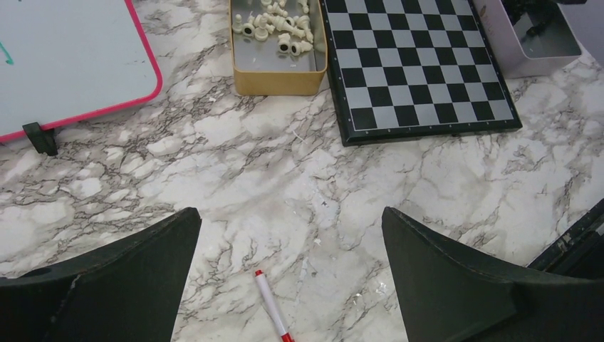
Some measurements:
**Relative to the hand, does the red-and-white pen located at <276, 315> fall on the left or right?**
Left.

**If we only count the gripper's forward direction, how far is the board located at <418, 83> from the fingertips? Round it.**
0.30 meters.

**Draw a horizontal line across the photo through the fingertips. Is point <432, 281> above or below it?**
Below.

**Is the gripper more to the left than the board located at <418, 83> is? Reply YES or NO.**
YES.

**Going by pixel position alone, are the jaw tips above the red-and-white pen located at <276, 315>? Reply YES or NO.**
YES.

